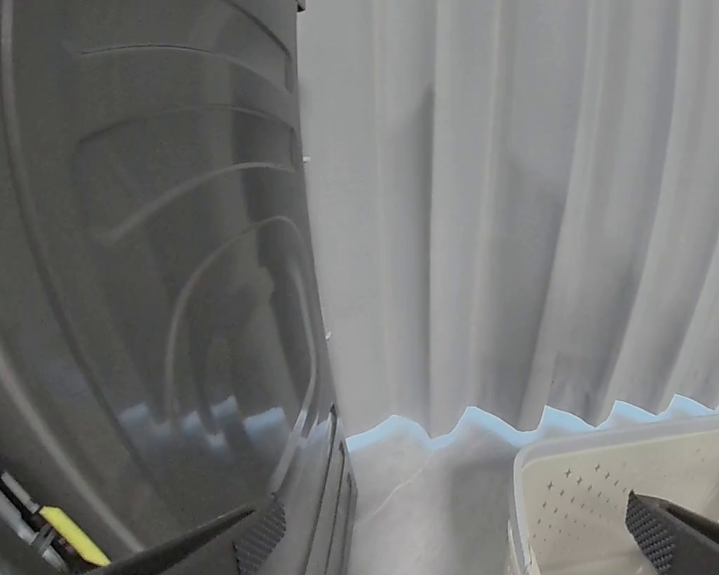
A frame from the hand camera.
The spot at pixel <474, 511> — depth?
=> 60.9 cm
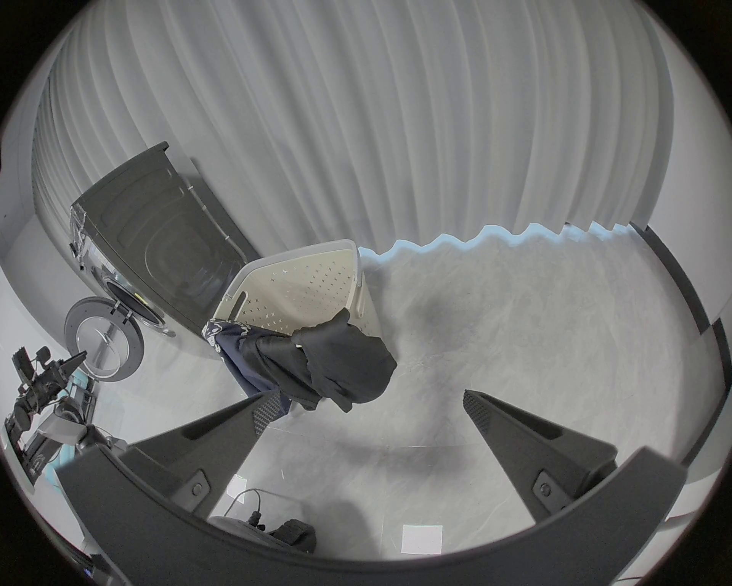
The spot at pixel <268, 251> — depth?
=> 97.1 cm
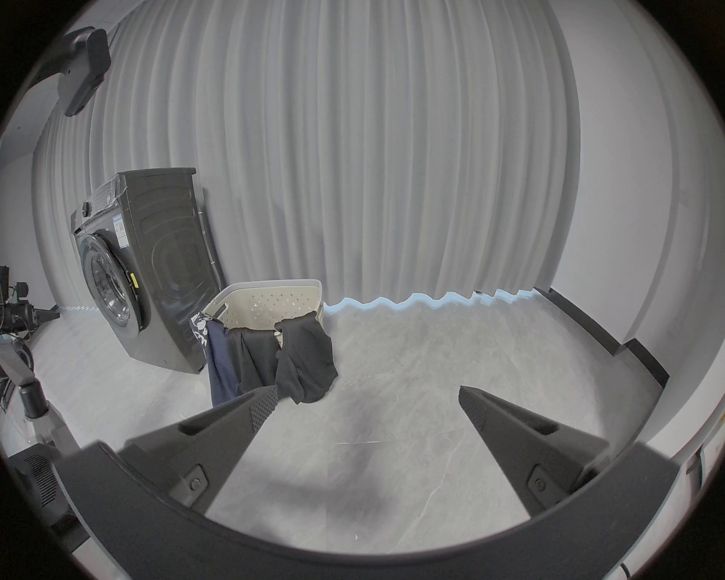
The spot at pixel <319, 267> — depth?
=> 105.6 cm
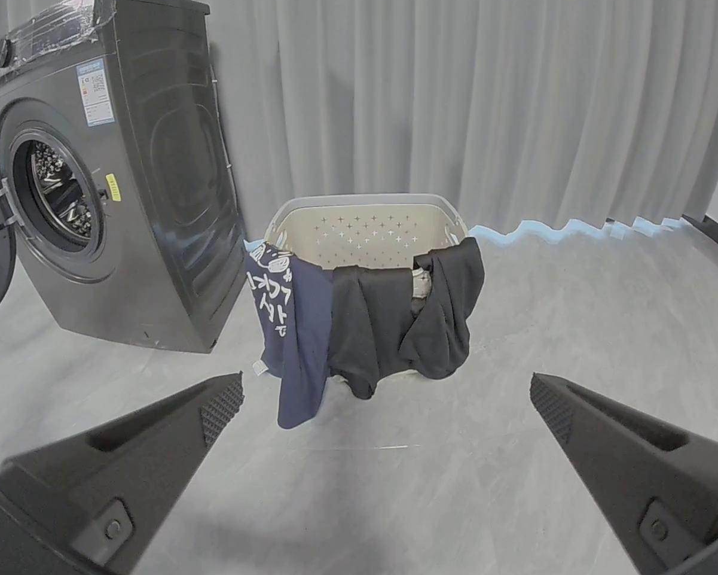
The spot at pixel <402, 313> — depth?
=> 55.2 cm
